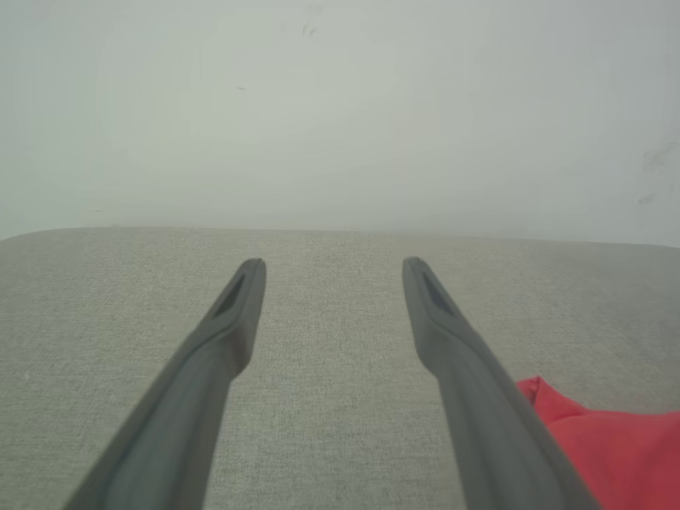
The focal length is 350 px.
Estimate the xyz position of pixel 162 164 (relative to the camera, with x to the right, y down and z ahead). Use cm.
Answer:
(-31.2, -16.0, 61.3)

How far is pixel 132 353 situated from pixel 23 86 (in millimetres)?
555

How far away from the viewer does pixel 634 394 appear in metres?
0.259

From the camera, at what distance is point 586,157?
2.184 ft

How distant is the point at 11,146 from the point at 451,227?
81.3 cm

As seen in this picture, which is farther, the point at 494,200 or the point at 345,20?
the point at 494,200

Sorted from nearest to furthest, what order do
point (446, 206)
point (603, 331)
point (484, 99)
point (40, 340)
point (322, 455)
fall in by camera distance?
1. point (322, 455)
2. point (40, 340)
3. point (603, 331)
4. point (484, 99)
5. point (446, 206)

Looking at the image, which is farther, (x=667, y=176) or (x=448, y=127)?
(x=667, y=176)

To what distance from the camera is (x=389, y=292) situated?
34.9 centimetres

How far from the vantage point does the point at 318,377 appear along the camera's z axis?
255 millimetres

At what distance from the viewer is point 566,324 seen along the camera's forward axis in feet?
1.064

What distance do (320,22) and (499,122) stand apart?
356 mm

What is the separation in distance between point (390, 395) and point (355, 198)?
471 mm

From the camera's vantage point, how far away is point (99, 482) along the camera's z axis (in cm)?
5.3

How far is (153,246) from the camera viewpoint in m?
0.410

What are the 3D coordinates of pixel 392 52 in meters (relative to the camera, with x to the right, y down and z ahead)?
(0.086, -0.329, 0.548)

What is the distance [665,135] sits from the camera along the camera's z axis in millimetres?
653
